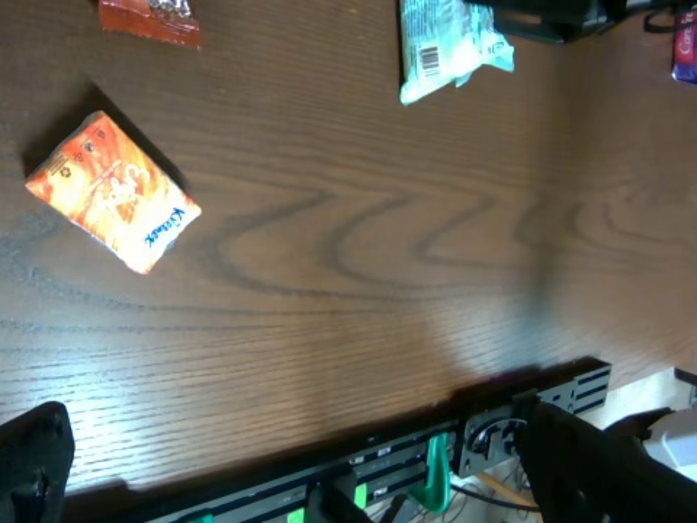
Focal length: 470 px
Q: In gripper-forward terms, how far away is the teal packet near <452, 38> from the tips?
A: 12.6 in
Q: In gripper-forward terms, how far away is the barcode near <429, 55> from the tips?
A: 12.5 in
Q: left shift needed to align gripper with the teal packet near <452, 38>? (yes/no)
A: No
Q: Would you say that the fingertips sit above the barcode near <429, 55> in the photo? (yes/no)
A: No
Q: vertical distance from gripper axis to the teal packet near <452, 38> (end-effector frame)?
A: Up by 2.7 in
